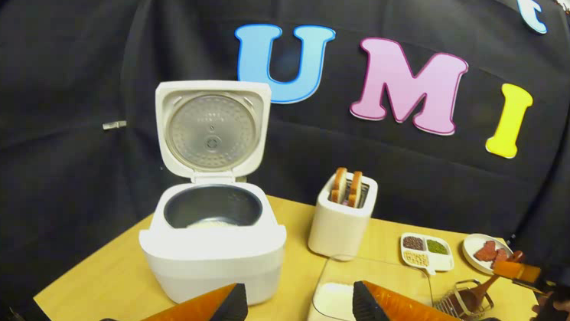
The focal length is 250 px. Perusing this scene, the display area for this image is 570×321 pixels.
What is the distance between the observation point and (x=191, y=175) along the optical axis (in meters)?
0.551

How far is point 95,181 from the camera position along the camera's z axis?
75.5 cm

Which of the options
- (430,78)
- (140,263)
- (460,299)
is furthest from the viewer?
(430,78)

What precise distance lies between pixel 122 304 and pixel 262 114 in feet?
1.786

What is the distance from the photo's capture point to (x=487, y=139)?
59.1 centimetres

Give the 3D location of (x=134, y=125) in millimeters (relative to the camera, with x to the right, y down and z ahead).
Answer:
(-620, -174, 863)

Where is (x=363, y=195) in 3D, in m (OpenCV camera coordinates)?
(0.184, 0.092, 0.546)

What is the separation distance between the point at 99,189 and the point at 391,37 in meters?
1.214

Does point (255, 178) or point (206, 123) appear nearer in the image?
point (206, 123)

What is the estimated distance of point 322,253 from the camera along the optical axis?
0.541m

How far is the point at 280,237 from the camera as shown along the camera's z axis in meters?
0.340

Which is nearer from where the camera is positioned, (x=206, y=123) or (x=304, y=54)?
(x=206, y=123)

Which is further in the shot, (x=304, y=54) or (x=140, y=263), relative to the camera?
(x=304, y=54)

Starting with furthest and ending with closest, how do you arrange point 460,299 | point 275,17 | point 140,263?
point 275,17
point 140,263
point 460,299

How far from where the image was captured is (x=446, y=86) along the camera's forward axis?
1.947 ft

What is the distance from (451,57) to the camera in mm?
559

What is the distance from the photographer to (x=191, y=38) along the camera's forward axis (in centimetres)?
76.3

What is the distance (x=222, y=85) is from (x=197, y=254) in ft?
1.167

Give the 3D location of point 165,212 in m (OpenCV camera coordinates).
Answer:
(-0.237, 0.112, 0.433)

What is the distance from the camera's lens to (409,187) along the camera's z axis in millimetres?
722

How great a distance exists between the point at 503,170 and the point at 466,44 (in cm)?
49.7

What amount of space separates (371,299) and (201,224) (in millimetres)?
504

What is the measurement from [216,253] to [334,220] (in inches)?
10.98
